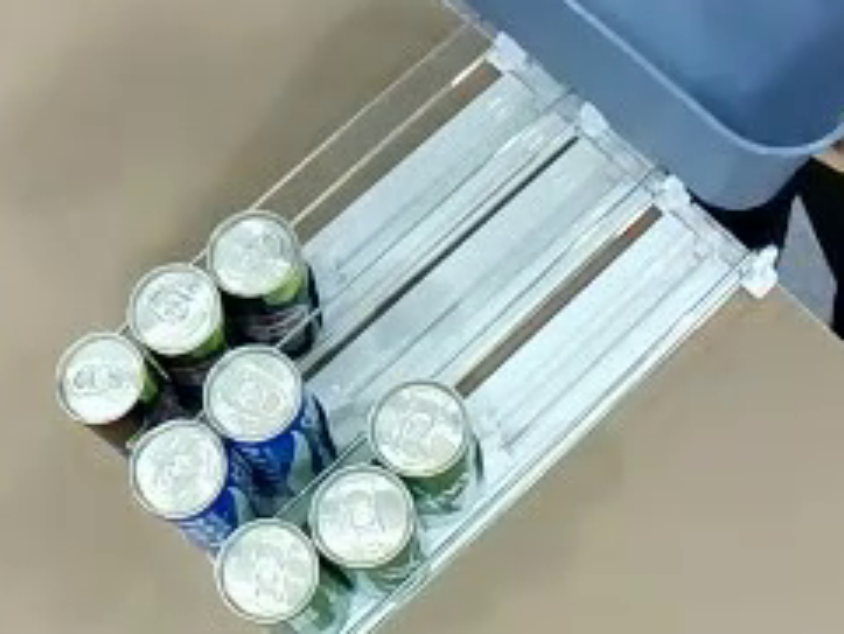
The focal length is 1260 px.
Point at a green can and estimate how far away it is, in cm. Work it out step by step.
Location: (358, 513)
Endpoints: (335, 561), (404, 492)
Apparent size = √((404 − 335)² + (561 − 492)²) = 98 px
Real size ≈ 4.8 cm
Depth = focal length × real size / apparent size = 1260 × 4.8 / 98 = 61.7 cm
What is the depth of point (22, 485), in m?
0.797
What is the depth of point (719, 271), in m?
0.769
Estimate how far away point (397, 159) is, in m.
0.830
